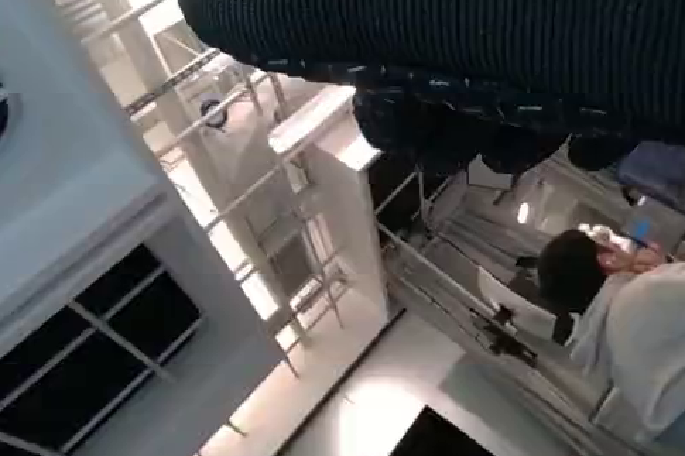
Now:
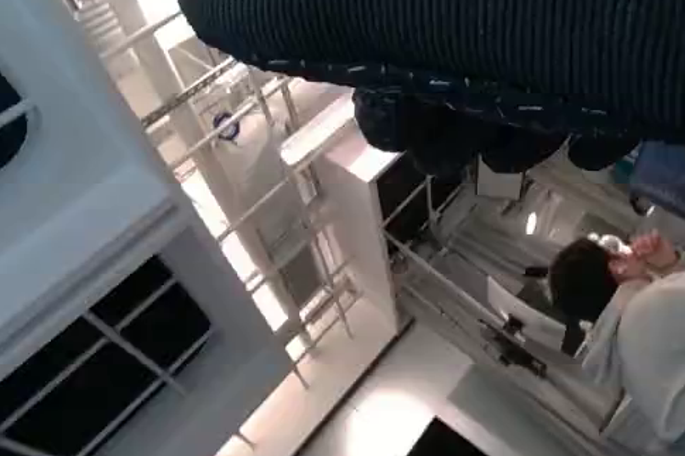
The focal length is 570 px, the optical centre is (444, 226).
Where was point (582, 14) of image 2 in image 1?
on the gripper
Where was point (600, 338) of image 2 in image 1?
[589, 328]
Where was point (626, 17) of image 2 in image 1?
on the gripper
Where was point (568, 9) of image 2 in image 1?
on the gripper
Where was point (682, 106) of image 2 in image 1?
on the gripper
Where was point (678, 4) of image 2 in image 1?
on the gripper
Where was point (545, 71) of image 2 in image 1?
on the gripper
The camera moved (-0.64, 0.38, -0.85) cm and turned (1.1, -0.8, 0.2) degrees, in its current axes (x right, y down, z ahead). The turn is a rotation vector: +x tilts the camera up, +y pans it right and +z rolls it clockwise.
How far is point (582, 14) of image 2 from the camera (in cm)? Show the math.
Match in image 1: it moves with the camera, so can't triangulate
Depth ≈ 6.2 cm
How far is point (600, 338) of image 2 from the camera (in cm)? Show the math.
Match in image 1: (589, 328)
Lens distortion: small
With the camera's turn undone = (589, 328) rotated by (-1.1, 0.8, -0.2) degrees = (598, 339)
Parallax in x = 598 - 600 = -2 px, too small to triangulate
Depth ≈ 119.2 cm
